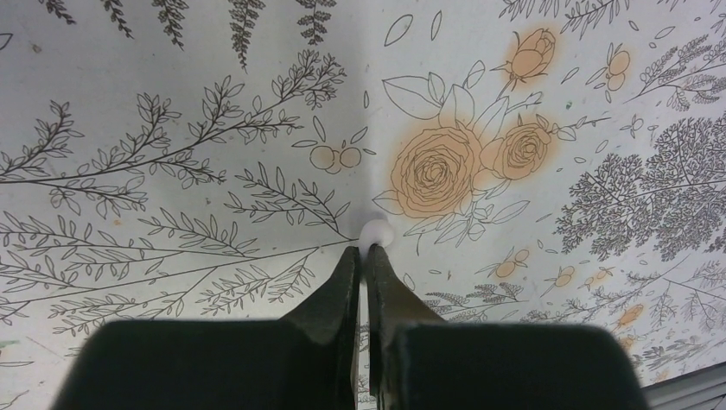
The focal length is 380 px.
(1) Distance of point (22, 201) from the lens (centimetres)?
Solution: 11.4
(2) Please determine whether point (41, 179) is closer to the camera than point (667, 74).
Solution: yes
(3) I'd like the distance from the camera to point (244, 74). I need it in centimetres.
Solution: 11.5
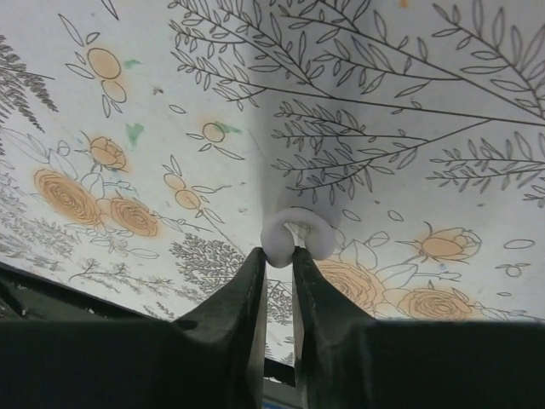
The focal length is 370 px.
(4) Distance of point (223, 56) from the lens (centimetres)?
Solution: 10.8
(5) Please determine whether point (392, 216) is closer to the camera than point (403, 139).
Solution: no
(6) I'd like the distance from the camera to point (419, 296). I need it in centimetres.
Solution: 15.2
